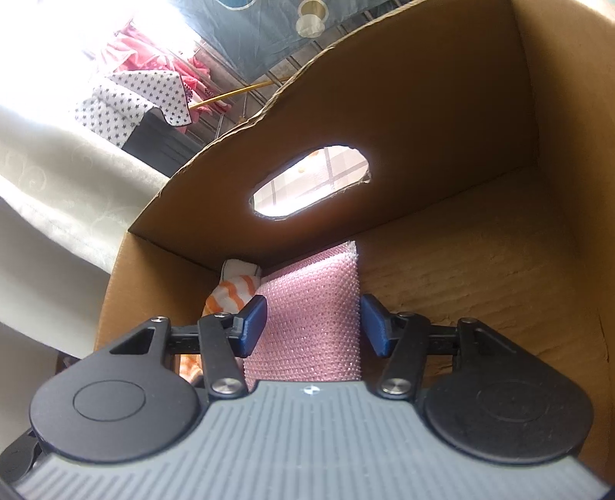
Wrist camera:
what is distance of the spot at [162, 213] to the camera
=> Depth: 15.0 cm.
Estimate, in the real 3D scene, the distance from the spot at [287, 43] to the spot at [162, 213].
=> approx 123.5 cm
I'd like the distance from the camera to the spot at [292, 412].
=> Somewhere near 4.9 cm.
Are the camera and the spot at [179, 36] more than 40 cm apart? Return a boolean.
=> True
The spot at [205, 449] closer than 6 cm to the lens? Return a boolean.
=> True
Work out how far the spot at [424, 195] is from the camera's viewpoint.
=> That's 13.9 cm.
